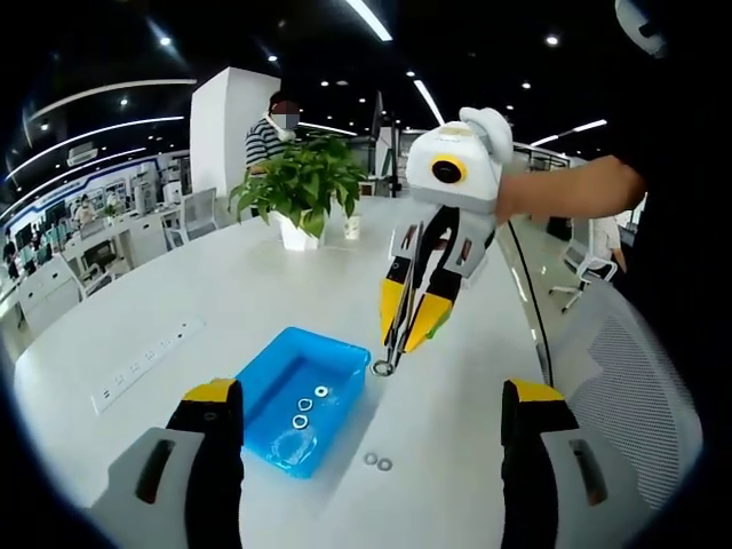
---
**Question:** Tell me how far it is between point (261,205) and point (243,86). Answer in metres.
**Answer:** 3.162 m

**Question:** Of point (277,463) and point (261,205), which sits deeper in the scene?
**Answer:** Point (261,205)

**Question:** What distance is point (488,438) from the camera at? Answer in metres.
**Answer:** 0.201 m

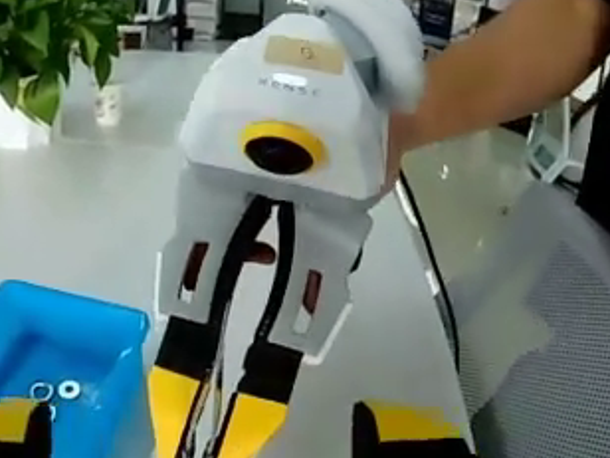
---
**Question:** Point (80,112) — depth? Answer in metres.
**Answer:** 0.772 m

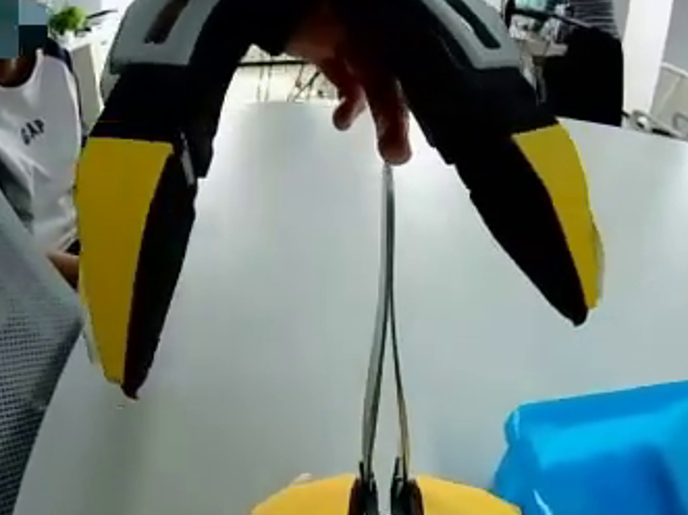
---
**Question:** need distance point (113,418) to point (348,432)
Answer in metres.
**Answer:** 0.136 m

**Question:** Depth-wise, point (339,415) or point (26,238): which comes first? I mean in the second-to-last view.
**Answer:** Point (339,415)

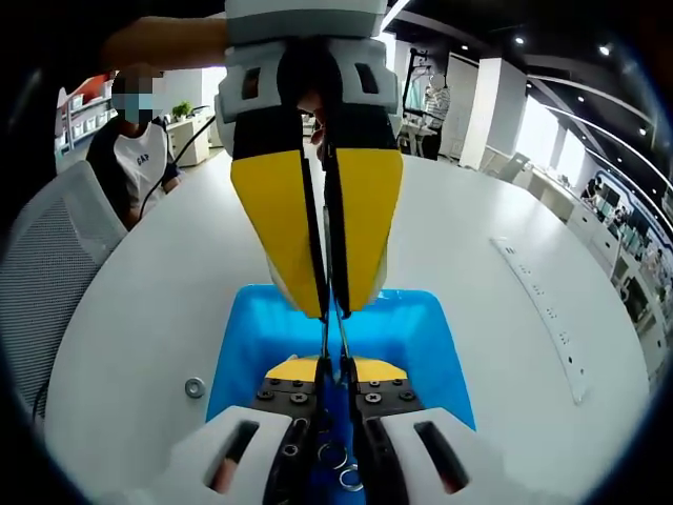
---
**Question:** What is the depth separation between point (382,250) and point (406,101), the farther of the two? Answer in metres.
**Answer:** 1.329 m

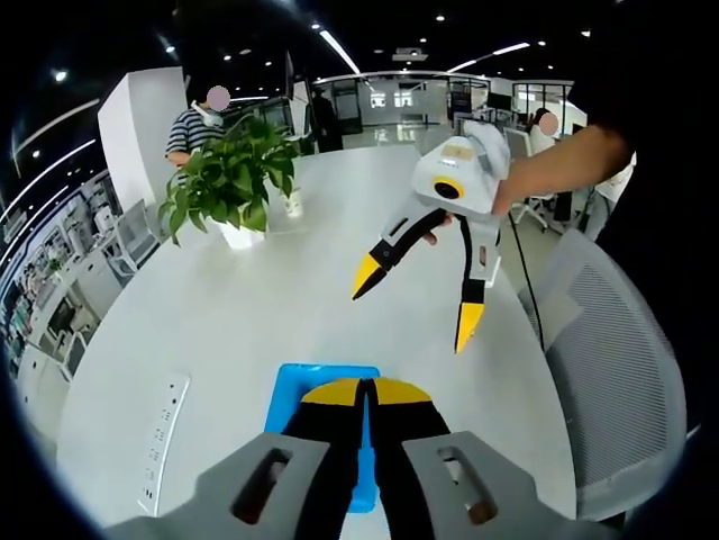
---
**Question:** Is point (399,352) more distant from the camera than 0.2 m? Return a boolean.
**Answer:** True

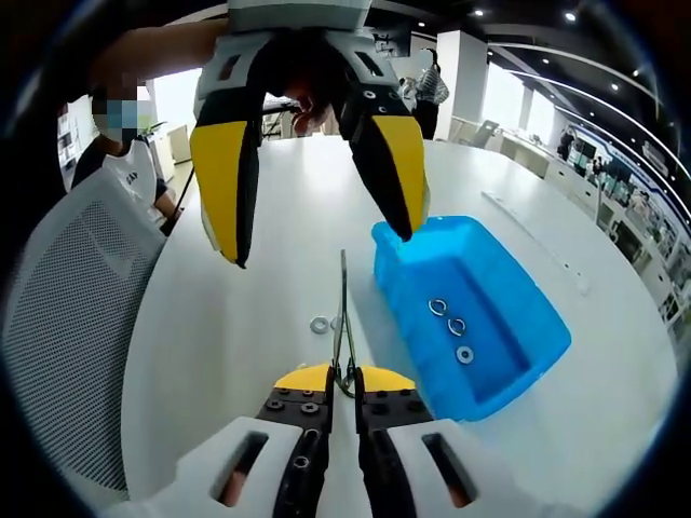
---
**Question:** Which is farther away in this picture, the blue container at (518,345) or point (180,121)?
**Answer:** Point (180,121)

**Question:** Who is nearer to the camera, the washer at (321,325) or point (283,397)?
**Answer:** Point (283,397)

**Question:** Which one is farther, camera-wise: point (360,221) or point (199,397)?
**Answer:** Point (360,221)

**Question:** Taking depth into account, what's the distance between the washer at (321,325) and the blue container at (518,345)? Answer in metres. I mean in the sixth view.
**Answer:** 0.180 m

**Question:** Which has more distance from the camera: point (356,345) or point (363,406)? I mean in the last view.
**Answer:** Point (356,345)

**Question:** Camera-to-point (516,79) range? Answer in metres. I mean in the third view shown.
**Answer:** 0.108 m

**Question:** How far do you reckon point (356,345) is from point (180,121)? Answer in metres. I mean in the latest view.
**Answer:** 4.810 m

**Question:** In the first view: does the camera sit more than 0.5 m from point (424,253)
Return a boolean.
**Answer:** False

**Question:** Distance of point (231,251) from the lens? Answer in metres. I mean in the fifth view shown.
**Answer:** 0.601 m

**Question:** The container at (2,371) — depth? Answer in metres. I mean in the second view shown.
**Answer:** 0.233 m

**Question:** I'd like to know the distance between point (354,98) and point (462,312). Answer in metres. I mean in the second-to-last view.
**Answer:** 6.223 m

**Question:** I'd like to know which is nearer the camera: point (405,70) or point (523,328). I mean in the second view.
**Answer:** Point (405,70)

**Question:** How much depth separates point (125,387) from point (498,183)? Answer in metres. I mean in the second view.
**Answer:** 2.835 m

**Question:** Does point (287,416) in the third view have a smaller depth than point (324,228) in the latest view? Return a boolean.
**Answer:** True

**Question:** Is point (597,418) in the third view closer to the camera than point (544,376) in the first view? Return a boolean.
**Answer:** True

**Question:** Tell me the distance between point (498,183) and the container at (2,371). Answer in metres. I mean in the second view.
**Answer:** 3.374 m

